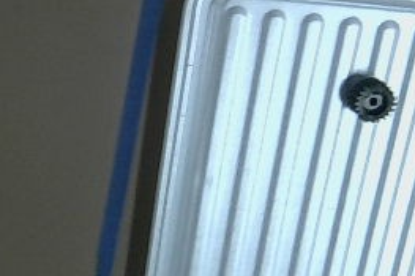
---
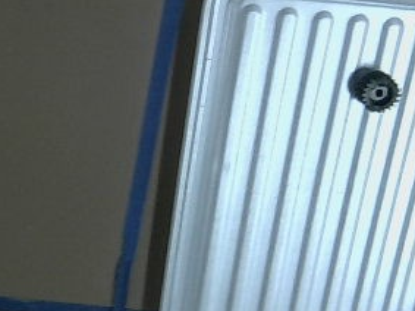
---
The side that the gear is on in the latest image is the right.
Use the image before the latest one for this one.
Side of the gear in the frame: right.
